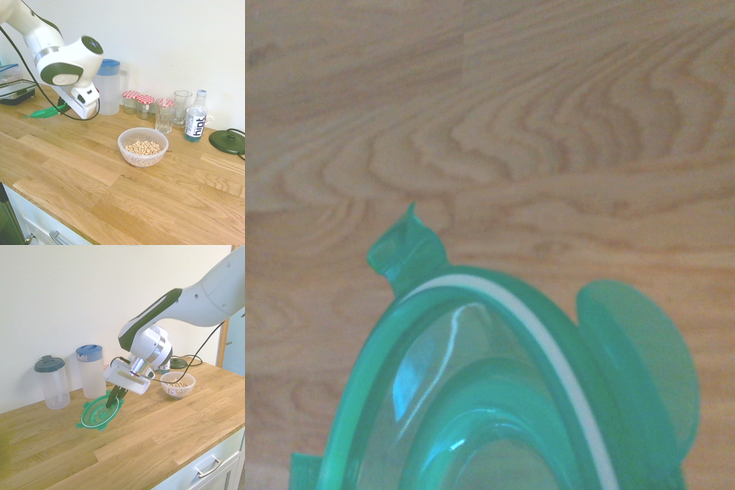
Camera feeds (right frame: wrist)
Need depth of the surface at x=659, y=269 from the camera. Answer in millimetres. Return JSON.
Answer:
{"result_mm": 233}
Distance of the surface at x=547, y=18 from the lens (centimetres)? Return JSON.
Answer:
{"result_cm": 26.8}
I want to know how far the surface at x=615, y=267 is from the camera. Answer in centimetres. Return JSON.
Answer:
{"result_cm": 24.2}
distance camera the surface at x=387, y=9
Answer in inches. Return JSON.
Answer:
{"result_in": 12.8}
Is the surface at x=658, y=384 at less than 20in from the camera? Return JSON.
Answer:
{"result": true}
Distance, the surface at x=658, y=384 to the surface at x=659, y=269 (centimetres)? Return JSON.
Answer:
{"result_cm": 4.0}
